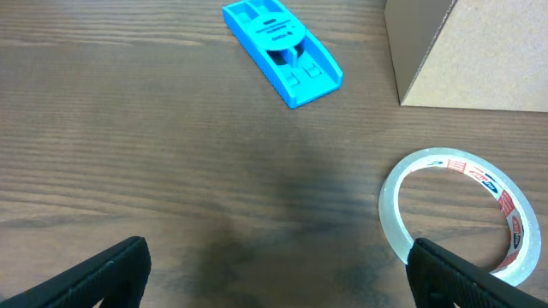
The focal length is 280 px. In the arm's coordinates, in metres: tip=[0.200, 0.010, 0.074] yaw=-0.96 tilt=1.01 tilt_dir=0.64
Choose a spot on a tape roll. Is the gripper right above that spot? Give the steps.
Tape roll: at (442, 157)
Where the gripper would land: (278, 283)
Error right in the image ~ 0.117 m
Error up in the image ~ 0.082 m
Image right, in the arm's axes = (cos(yaw), sin(yaw)) = (cos(-0.96), sin(-0.96)) = (0.574, -0.819)
Image up, in the arm's axes = (-sin(yaw), cos(yaw)) = (0.819, 0.574)
Move = error right * image right + error up * image up = 0.117 * (0.574, -0.819) + 0.082 * (0.819, 0.574) = (0.134, -0.049) m
New position = tip + move = (0.200, 0.010) + (0.134, -0.049) = (0.334, -0.039) m
Length of the move = sqrt(0.134**2 + (-0.049)**2) = 0.143 m
Lined up (within 0.02 m)? 0.143 >= 0.02, so no
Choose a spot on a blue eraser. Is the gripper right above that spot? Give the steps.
Blue eraser: at (297, 64)
Where the gripper would land: (278, 283)
Error right in the image ~ 0.016 m
Error up in the image ~ 0.176 m
Image right, in the arm's axes = (cos(yaw), sin(yaw)) = (cos(-0.96), sin(-0.96)) = (0.574, -0.819)
Image up, in the arm's axes = (-sin(yaw), cos(yaw)) = (0.819, 0.574)
Move = error right * image right + error up * image up = 0.016 * (0.574, -0.819) + 0.176 * (0.819, 0.574) = (0.153, 0.088) m
New position = tip + move = (0.200, 0.010) + (0.153, 0.088) = (0.353, 0.098) m
Length of the move = sqrt(0.153**2 + 0.088**2) = 0.177 m
Lined up (within 0.02 m)? 0.177 >= 0.02, so no
